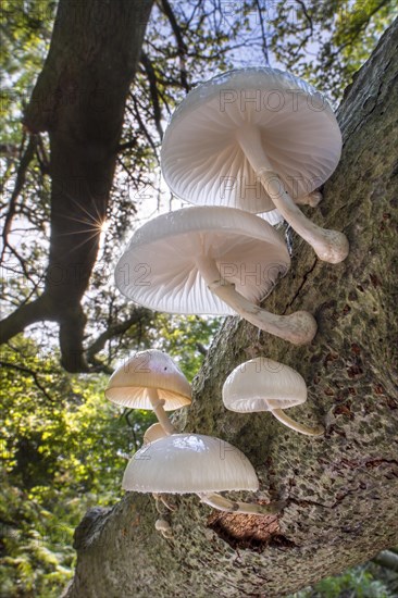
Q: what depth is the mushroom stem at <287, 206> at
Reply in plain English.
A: Measured from the camera, the mushroom stem at <287, 206> is 189 mm away.
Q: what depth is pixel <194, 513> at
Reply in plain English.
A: Measured from the camera, pixel <194, 513> is 253 mm away.
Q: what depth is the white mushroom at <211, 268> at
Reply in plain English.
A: Measured from the camera, the white mushroom at <211, 268> is 217 mm away.
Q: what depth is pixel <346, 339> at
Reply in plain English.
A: Measured from the camera, pixel <346, 339> is 189 mm away.
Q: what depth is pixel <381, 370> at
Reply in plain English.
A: Measured from the camera, pixel <381, 370> is 181 mm away.
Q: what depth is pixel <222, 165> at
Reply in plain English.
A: Measured from the camera, pixel <222, 165> is 241 mm away.
